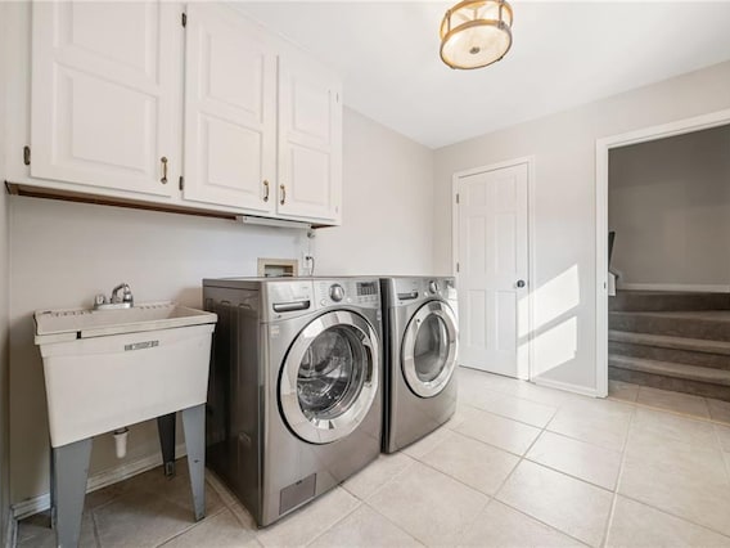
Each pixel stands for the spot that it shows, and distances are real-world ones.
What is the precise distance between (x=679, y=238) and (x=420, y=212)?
3465mm

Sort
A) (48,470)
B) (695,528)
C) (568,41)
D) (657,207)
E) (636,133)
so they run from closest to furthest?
(695,528), (48,470), (568,41), (636,133), (657,207)

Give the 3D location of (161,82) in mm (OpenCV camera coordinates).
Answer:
(-898, -849, 1414)

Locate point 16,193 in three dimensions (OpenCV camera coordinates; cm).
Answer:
(-142, -33, 134)

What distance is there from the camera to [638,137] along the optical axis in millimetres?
2224

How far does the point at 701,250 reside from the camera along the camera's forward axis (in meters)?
3.59

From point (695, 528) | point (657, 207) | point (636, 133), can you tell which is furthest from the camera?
point (657, 207)

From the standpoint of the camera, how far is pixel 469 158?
322cm

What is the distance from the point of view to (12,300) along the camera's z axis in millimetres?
1369

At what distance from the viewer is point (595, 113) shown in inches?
95.2

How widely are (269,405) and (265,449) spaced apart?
18 cm

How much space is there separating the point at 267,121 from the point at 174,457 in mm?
1866

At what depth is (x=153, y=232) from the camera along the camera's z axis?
66.5 inches

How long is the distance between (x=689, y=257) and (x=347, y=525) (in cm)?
502

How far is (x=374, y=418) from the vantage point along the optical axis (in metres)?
1.61

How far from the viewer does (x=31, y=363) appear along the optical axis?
1427 millimetres

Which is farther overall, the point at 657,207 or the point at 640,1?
the point at 657,207

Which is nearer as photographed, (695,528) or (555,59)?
(695,528)

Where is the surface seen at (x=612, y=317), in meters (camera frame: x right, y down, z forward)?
(2.61, 0.45, 3.06)

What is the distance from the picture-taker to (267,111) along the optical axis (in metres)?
1.76

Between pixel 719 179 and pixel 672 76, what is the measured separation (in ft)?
8.38

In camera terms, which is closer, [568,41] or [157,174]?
[157,174]

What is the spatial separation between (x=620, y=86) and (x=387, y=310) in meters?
2.50
